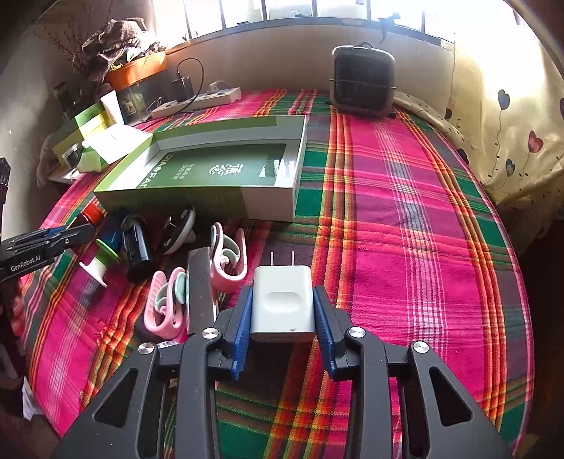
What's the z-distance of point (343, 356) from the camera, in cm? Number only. 7.0
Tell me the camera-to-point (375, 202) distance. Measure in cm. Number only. 18.2
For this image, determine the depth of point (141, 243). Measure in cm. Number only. 15.0
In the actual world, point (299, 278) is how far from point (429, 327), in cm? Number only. 9.5
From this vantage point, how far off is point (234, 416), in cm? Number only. 8.8
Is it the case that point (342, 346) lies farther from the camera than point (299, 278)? no
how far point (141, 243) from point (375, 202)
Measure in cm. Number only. 20.5
